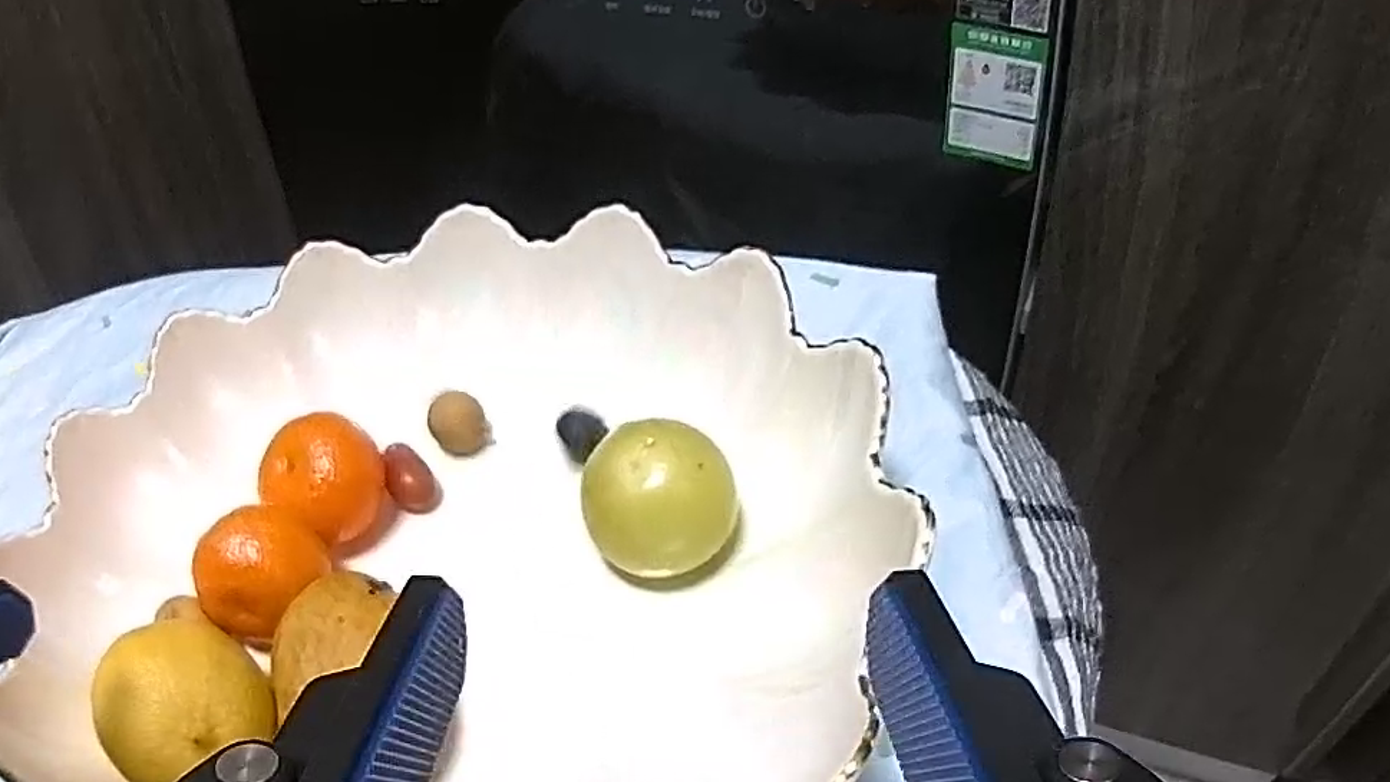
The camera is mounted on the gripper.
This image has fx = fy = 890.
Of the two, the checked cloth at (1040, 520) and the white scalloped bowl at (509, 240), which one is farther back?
The white scalloped bowl is more distant.

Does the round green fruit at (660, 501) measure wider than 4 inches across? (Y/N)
N.

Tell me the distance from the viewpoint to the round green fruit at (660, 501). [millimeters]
It's about 251 millimeters away.

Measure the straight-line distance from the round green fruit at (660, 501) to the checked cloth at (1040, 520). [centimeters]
It's about 13.7 centimeters.

